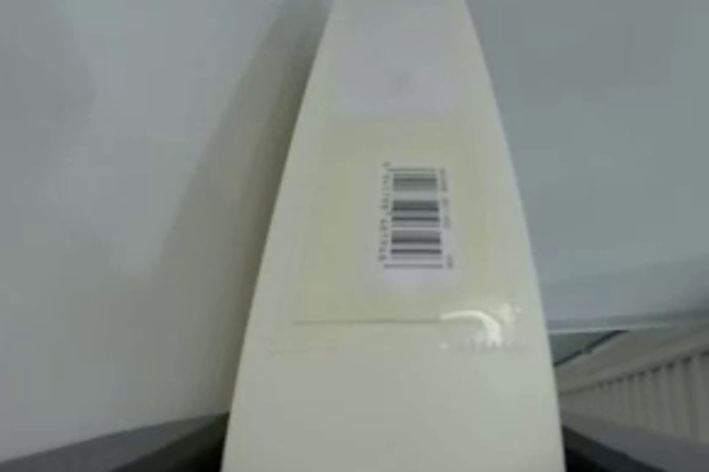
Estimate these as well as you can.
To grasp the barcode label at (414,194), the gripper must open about 2.2 cm.
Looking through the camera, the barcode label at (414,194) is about 11.7 cm away.
